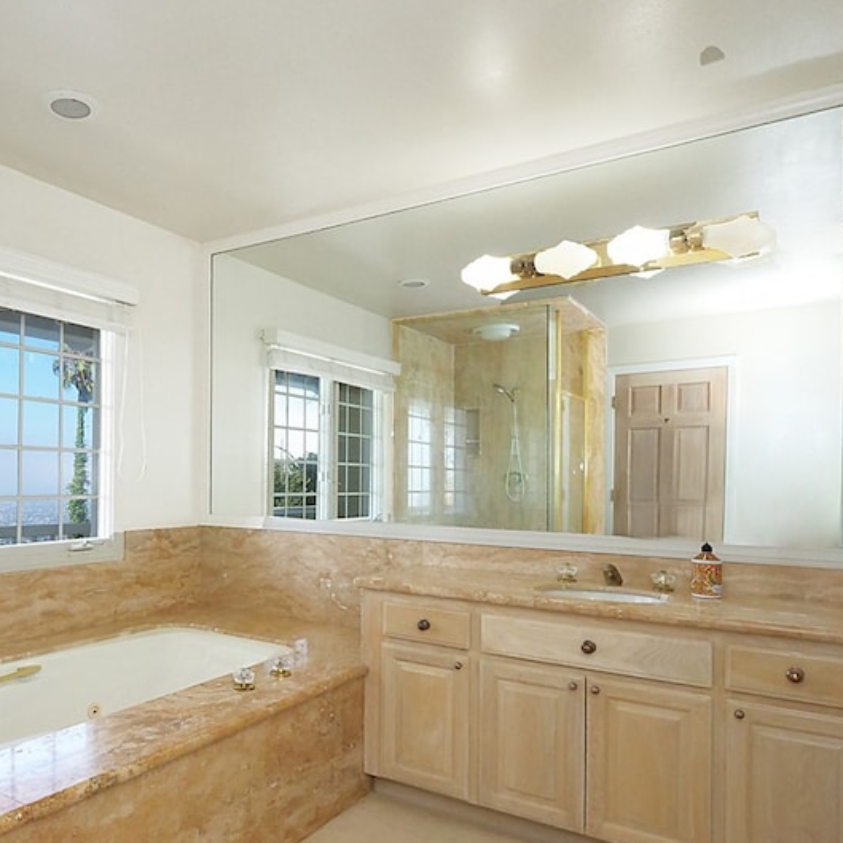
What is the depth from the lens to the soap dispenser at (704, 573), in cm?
230.3
